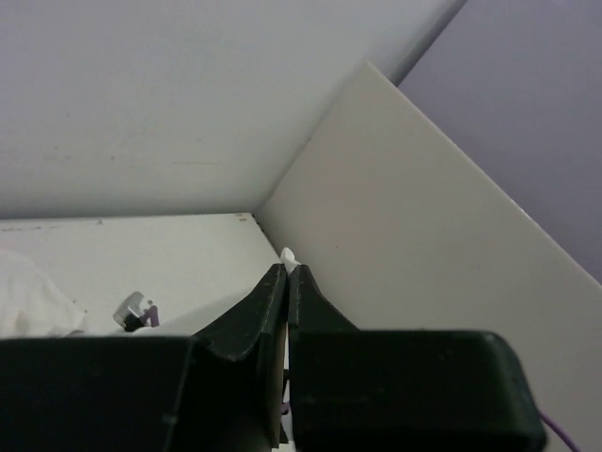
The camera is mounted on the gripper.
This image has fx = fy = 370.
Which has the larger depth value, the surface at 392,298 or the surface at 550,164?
The surface at 392,298

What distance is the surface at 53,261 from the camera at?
0.655 metres

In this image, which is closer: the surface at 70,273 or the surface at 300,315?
The surface at 300,315

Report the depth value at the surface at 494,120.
0.847 metres

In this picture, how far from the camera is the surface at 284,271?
0.133 metres

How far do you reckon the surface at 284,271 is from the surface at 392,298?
0.833 metres

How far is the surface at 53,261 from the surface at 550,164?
1.011 metres

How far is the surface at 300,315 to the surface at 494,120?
0.921 metres

